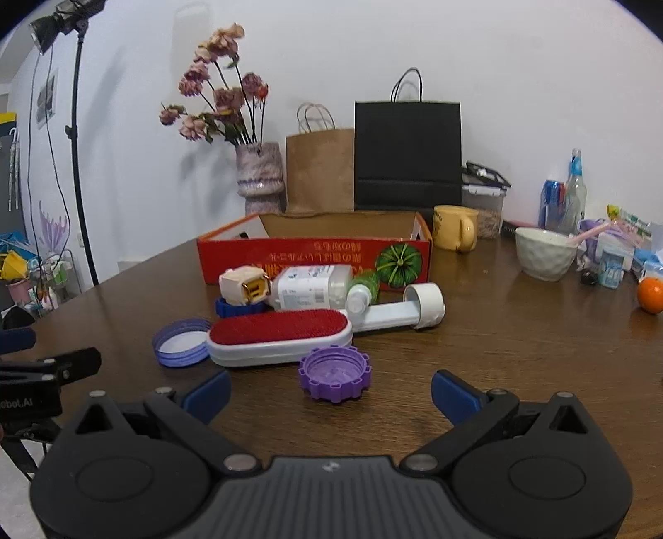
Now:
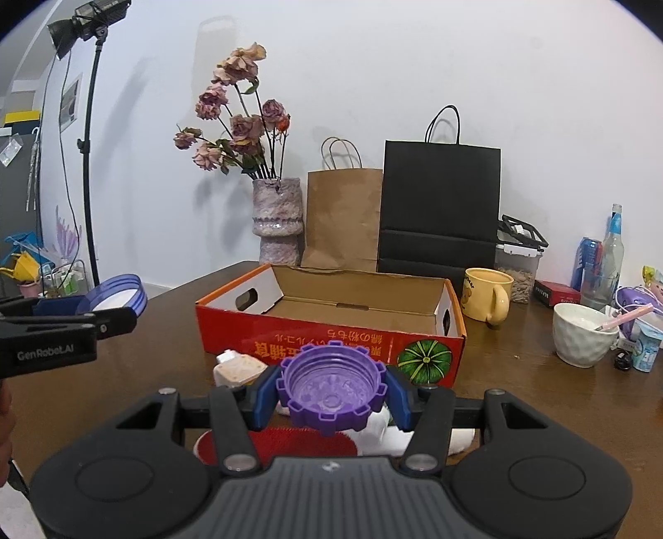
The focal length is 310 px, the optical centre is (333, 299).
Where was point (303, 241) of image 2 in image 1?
[284, 199]
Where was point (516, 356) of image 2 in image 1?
[484, 272]
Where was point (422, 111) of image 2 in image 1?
[386, 78]
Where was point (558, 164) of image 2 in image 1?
[517, 116]
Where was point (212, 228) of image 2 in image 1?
[198, 198]
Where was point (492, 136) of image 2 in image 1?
[453, 94]
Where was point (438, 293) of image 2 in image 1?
[410, 224]
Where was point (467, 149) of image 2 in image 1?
[429, 105]
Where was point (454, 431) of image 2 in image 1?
[427, 302]
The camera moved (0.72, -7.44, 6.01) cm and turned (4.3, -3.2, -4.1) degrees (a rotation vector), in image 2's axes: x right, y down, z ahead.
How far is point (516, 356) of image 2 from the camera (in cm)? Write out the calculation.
Match in image 1: (484, 272)
Lens distortion: too large to triangulate
Estimated depth ≈ 38.1 cm
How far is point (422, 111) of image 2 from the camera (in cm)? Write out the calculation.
Match in image 1: (386, 78)
Lens distortion: too large to triangulate
Estimated depth ≈ 62.2 cm
